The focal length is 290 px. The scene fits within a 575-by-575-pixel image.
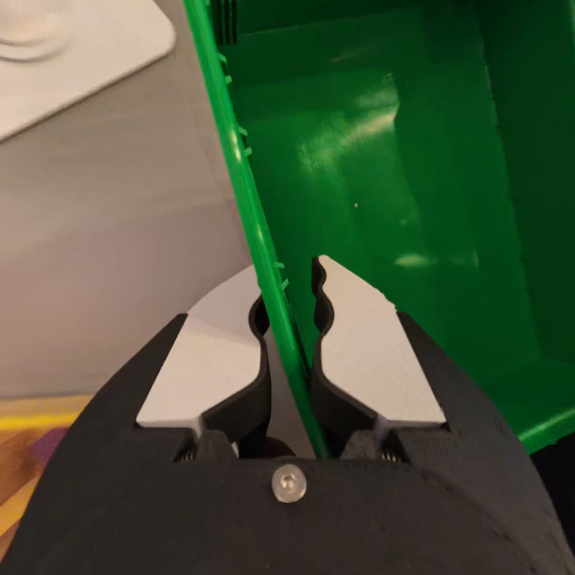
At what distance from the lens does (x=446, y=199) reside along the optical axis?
19.0cm

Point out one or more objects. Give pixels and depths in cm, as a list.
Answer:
- green box (393,202): 18.4 cm
- white mat (43,66): 25.3 cm
- yellow box (6,423): 13.6 cm

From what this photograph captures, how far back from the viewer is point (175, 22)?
28.8 cm

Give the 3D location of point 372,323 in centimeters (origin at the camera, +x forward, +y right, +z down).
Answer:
(8.8, 2.6, 1.1)

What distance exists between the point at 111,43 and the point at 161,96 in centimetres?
6.3

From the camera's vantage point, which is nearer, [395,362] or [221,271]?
[395,362]

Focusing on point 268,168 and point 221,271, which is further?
point 221,271

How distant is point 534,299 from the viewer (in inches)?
7.92

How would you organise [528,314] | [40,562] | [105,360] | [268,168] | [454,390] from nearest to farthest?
[40,562] < [454,390] < [268,168] < [528,314] < [105,360]

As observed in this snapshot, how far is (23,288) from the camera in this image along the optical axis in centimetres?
23.3

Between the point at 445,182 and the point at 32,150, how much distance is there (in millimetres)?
333

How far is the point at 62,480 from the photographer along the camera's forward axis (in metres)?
0.054

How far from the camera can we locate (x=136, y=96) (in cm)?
27.1

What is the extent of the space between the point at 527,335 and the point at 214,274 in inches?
10.06

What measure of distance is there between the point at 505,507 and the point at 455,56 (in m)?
0.240

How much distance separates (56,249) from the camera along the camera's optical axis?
241 millimetres

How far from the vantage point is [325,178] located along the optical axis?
17.5cm

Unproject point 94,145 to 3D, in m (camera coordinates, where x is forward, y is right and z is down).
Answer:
(0.258, -0.174, -0.128)
